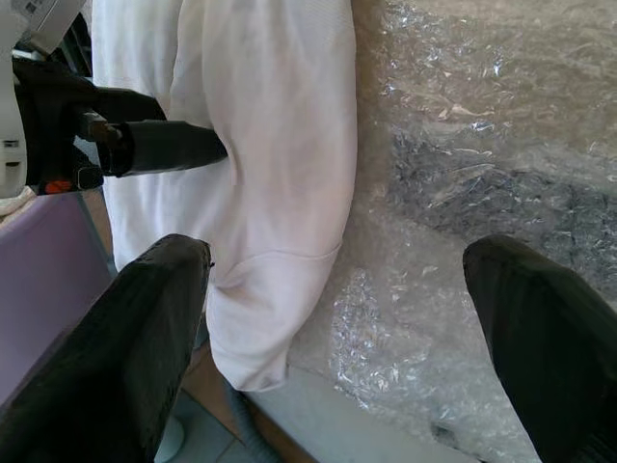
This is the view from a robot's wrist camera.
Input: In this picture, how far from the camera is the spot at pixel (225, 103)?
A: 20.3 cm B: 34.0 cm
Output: A
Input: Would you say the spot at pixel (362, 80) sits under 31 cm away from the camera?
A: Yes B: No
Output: A
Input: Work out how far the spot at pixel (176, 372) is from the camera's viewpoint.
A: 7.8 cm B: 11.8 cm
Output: A
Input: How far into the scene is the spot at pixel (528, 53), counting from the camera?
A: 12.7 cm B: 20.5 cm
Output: A
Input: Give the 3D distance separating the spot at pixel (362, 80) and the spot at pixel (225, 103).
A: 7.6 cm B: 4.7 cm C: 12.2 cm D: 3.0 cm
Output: A
